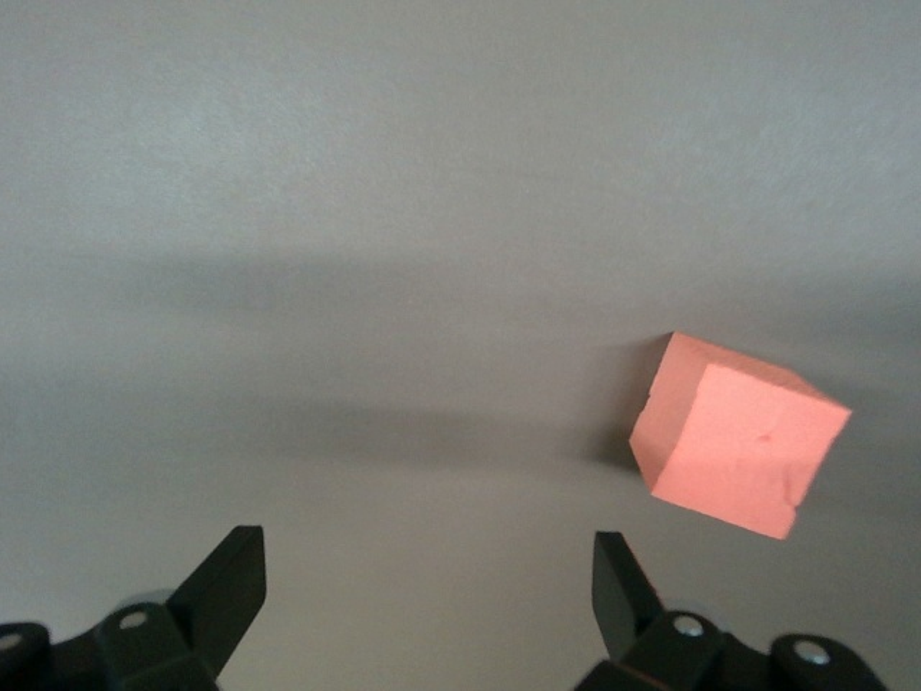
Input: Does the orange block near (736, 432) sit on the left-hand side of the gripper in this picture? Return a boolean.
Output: False
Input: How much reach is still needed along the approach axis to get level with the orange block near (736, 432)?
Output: 63mm.
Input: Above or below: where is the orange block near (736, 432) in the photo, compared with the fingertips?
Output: Above.
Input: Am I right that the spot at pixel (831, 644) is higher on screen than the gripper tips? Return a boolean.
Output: False.
